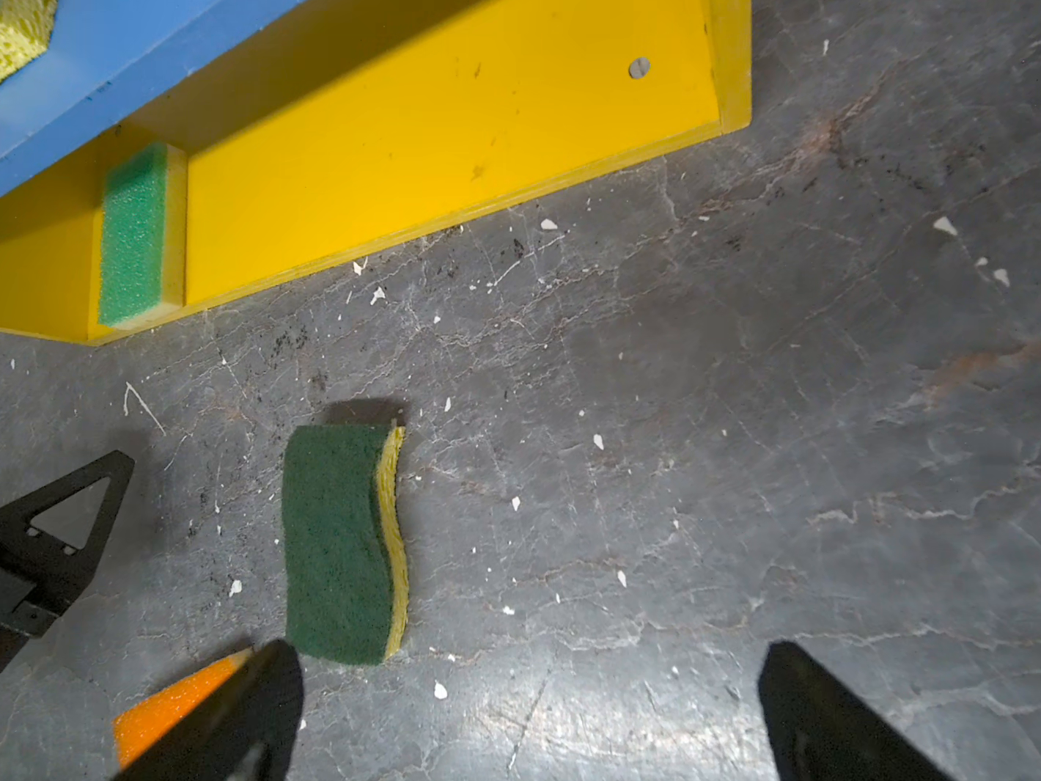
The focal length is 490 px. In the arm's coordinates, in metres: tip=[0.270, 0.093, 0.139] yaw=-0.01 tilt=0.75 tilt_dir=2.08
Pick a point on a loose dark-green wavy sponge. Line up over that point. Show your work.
Loose dark-green wavy sponge: at (334, 543)
Spot straight below the gripper: (653, 554)
Offset right in the image ~ -0.156 m
Offset up in the image ~ -0.001 m
Image right, in the arm's axes = (cos(yaw), sin(yaw)) = (cos(-0.01), sin(-0.01)) = (1.000, -0.010)
Image up, in the arm's axes = (-sin(yaw), cos(yaw)) = (0.010, 1.000)
Move = offset right * image right + offset up * image up = -0.156 * (1.000, -0.010) + (-0.001) * (0.010, 1.000) = (-0.156, 0.001) m
Goal = tip + move = (0.270, 0.093) + (-0.156, 0.001) = (0.114, 0.094) m
Length of the move = sqrt((-0.156)**2 + 0.001**2) = 0.156 m
Already lined up (within 0.02 m)? 0.156 >= 0.02, so no
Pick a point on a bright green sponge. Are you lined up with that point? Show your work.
Bright green sponge: at (131, 235)
Spot straight below the gripper: (653, 554)
Offset right in the image ~ -0.348 m
Offset up in the image ~ 0.187 m
Image right, in the arm's axes = (cos(yaw), sin(yaw)) = (cos(-0.01), sin(-0.01)) = (1.000, -0.010)
Image up, in the arm's axes = (-sin(yaw), cos(yaw)) = (0.010, 1.000)
Move = offset right * image right + offset up * image up = -0.348 * (1.000, -0.010) + 0.187 * (0.010, 1.000) = (-0.346, 0.190) m
Goal = tip + move = (0.270, 0.093) + (-0.346, 0.190) = (-0.076, 0.283) m
Length of the move = sqrt((-0.346)**2 + 0.190**2) = 0.395 m
Lined up (within 0.02 m)? 0.395 >= 0.02, so no
